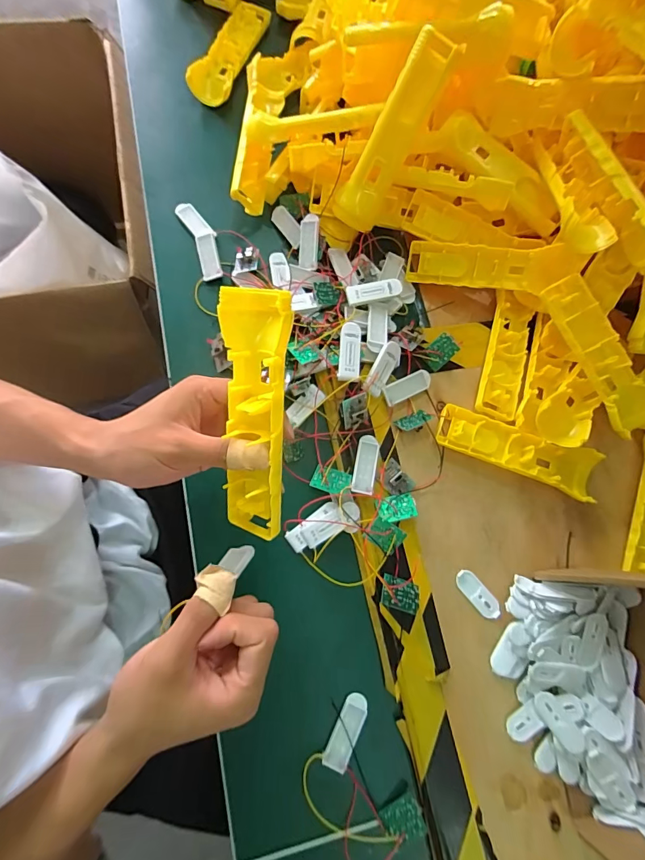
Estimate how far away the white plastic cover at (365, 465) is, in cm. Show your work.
Endpoints: (370, 435), (361, 495)
Physical size ≈ 5.9 cm
Apparent size = √((370 - 361)² + (495 - 435)²) = 61 px
Focal length ≈ 410 px
Distance from the camera = focal length × physical size / apparent size = 410 × 5.9 / 61 = 39.7 cm
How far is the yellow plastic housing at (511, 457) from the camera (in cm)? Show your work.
Endpoints: (436, 426), (590, 475)
Physical size ≈ 15.9 cm
Apparent size = √((590 - 436)² + (475 - 426)²) = 162 px
Distance from the camera = focal length × physical size / apparent size = 410 × 15.9 / 162 = 40.2 cm
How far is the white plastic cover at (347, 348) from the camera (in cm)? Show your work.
Endpoints: (352, 321), (347, 381)
Physical size ≈ 5.9 cm
Apparent size = √((352 - 347)² + (381 - 321)²) = 60 px
Distance from the camera = focal length × physical size / apparent size = 410 × 5.9 / 60 = 40.3 cm
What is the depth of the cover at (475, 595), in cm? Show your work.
Endpoints: (458, 572), (498, 618)
Physical size ≈ 5.7 cm
Apparent size = √((498 - 458)² + (618 - 572)²) = 61 px
Distance from the camera = focal length × physical size / apparent size = 410 × 5.7 / 61 = 38.3 cm
